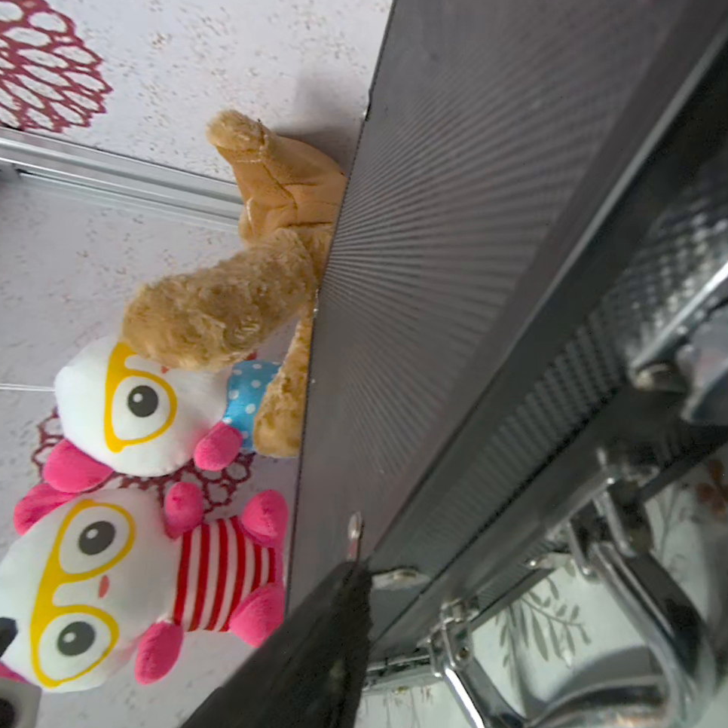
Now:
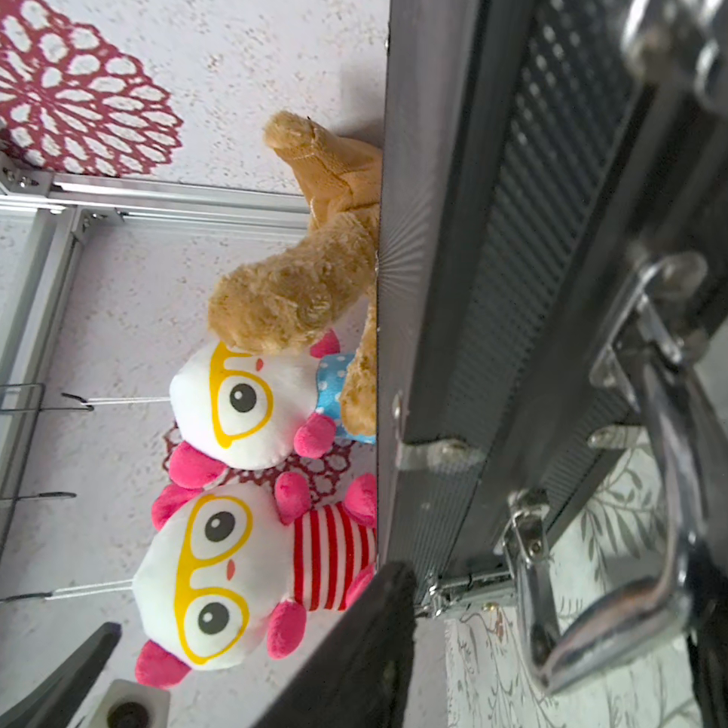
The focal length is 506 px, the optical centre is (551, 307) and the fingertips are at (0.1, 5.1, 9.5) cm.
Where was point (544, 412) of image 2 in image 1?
[495, 548]
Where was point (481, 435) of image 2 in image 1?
[433, 565]
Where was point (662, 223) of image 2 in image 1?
[629, 439]
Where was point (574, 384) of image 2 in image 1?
[528, 533]
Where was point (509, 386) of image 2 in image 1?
[470, 535]
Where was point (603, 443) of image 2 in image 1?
[539, 565]
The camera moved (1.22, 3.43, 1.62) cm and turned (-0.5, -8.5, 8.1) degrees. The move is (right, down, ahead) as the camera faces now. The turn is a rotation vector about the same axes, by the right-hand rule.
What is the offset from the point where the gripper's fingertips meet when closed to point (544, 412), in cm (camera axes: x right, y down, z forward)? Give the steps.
Same point in image 1: (495, 548)
Lens distortion: small
Corrected for the turn = (495, 548) rotated by (0.5, 8.5, -8.1) degrees = (604, 543)
Disparity in y = 543 - 412 = 131 px
Pixels from centre = 543 - 307 = 236 px
Depth = (focal length * move down - pixels from centre * move ahead) / disparity = (506 * 3.43 - 236 * 1.62) / 131 = (1735.58 - 382.32) / 131 = 1353.26 / 131 = 10.3 cm
Right of the camera ~ -0.1 cm
Down from the camera ~ 2.0 cm
Offset = (right, down, depth) - fingertips = (-0.1, 2.0, 10.3) - (0.1, 5.1, 9.5) = (-0.2, -3.1, 0.8) cm
Between the fingers? no
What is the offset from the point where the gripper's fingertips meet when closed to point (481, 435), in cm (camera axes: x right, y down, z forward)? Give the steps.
Same point in image 1: (433, 565)
Lens distortion: small
Corrected for the turn = (433, 565) rotated by (0.5, 8.5, -8.1) degrees = (546, 563)
Disparity in y = 563 - 435 = 128 px
Pixels from centre = 563 - 307 = 256 px
Depth = (focal length * move down - pixels from centre * move ahead) / disparity = (506 * 3.43 - 256 * 1.62) / 128 = (1735.58 - 414.72) / 128 = 1320.86 / 128 = 10.3 cm
Right of the camera ~ -1.4 cm
Down from the camera ~ 2.4 cm
Offset = (right, down, depth) - fingertips = (-1.4, 2.4, 10.3) - (0.1, 5.1, 9.5) = (-1.5, -2.7, 0.8) cm
Between the fingers? no
